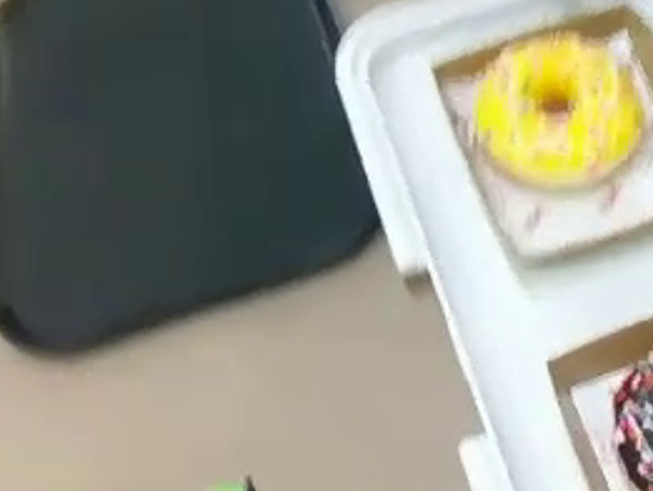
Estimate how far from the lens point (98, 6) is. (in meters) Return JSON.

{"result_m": 0.687}

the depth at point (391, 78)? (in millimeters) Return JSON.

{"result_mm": 523}

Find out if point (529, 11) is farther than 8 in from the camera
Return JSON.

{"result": true}

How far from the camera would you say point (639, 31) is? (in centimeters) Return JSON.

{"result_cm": 46.7}

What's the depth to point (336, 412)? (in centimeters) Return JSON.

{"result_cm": 45.9}

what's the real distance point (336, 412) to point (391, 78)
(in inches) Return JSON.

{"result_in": 7.7}

